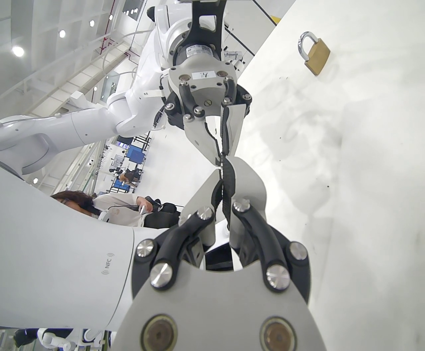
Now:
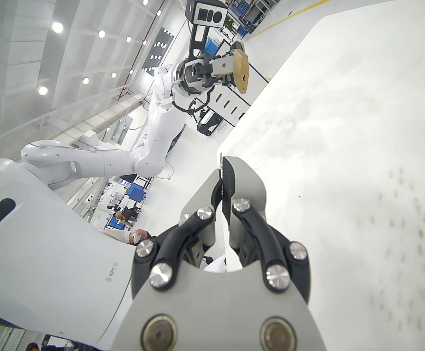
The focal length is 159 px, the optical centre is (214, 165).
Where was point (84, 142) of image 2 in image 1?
[73, 105]
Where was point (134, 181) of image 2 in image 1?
[132, 143]
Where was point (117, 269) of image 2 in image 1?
[113, 260]
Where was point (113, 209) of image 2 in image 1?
[115, 172]
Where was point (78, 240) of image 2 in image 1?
[66, 234]
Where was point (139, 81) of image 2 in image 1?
[122, 27]
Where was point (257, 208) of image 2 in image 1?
on the gripper
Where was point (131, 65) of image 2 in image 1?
[110, 9]
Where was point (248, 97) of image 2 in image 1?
[251, 41]
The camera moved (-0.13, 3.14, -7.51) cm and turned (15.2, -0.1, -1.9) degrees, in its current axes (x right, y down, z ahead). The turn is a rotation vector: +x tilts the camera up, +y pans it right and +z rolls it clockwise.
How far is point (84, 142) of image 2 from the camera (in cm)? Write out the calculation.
In image 1: (73, 105)
Lens distortion: too large to triangulate
Estimated depth ~ 441.2 cm
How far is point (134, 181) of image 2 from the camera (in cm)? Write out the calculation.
In image 1: (132, 143)
Lens distortion: small
Corrected for the turn = (132, 143) rotated by (-15.2, 0.1, 1.9) degrees = (133, 183)
Disparity in y = 183 - 181 = 2 px, too small to triangulate
Estimated depth ~ 478.4 cm
